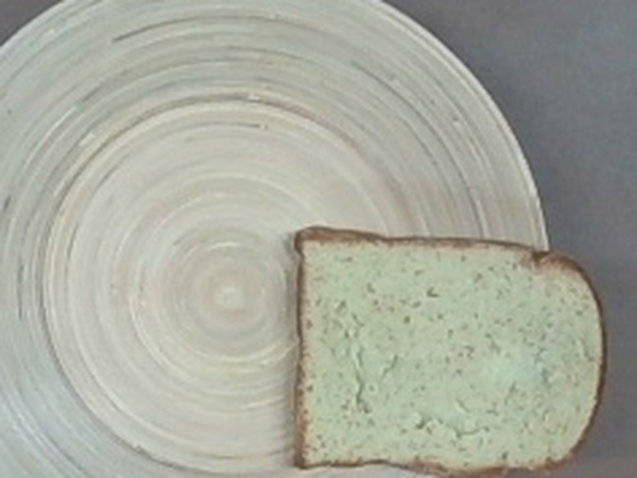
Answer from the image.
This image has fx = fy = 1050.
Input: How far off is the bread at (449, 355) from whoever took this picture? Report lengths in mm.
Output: around 483mm
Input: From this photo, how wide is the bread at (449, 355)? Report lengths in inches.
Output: around 5.5in
